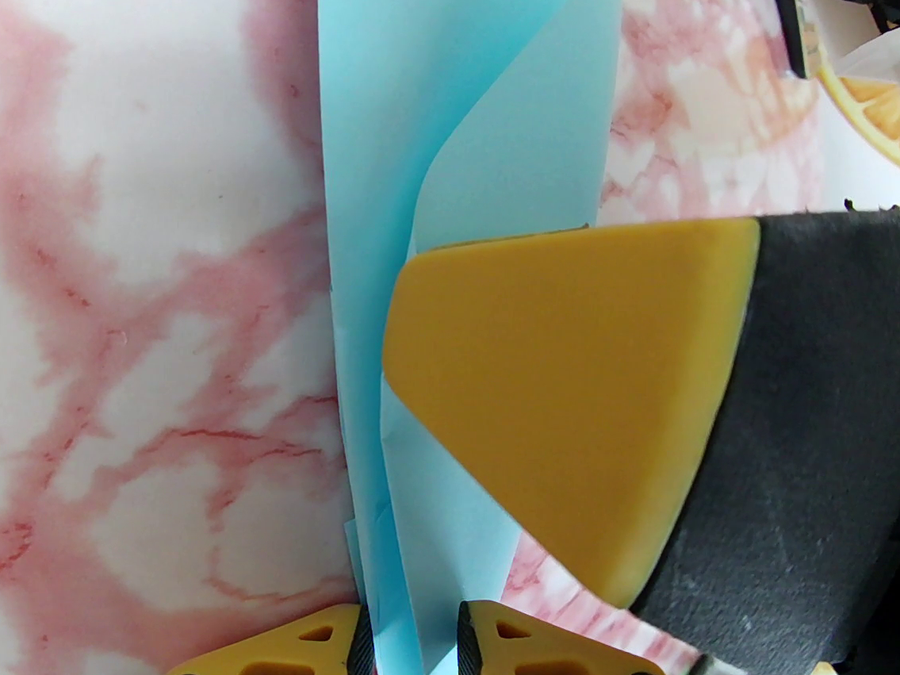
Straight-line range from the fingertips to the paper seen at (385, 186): 72 mm.
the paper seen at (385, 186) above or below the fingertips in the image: Above.
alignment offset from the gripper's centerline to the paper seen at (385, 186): 2 mm right / 71 mm up.
